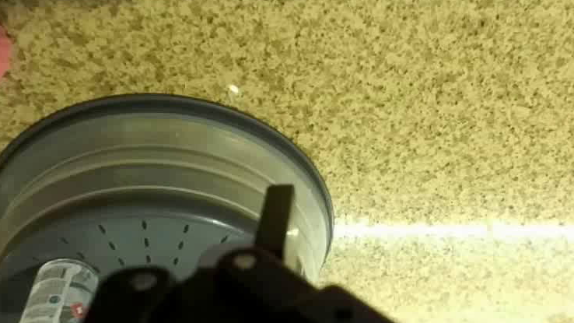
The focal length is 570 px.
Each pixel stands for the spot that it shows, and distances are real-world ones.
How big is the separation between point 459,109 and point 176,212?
0.214 meters

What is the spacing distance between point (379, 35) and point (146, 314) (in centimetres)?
30.4

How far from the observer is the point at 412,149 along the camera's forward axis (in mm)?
433

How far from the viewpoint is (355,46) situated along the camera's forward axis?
0.376 meters

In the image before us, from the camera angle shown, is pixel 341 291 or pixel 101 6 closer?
pixel 341 291

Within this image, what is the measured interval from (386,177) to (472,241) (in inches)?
4.66

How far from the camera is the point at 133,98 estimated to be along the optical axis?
0.390 metres

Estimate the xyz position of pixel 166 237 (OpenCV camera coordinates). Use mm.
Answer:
(-72, 46, 358)

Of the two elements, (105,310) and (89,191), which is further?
(89,191)

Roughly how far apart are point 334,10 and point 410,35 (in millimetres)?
55

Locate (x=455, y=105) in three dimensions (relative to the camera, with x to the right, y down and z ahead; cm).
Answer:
(12.4, -4.1, 40.9)

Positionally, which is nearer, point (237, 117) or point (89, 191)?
point (89, 191)

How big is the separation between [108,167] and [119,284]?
268 mm

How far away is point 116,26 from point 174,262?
151mm

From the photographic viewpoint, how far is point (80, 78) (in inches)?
15.04

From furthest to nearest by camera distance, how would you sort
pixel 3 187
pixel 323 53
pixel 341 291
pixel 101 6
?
pixel 3 187 > pixel 323 53 > pixel 101 6 > pixel 341 291

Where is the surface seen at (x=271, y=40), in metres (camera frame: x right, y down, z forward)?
(-0.009, -0.078, 0.371)

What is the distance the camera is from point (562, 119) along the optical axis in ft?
1.383

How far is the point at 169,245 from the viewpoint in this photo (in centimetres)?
36.2

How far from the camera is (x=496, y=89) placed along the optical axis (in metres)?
0.402

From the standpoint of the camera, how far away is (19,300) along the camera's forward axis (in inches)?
15.18

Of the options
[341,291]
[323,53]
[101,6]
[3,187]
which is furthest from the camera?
[3,187]

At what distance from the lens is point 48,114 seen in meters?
0.398
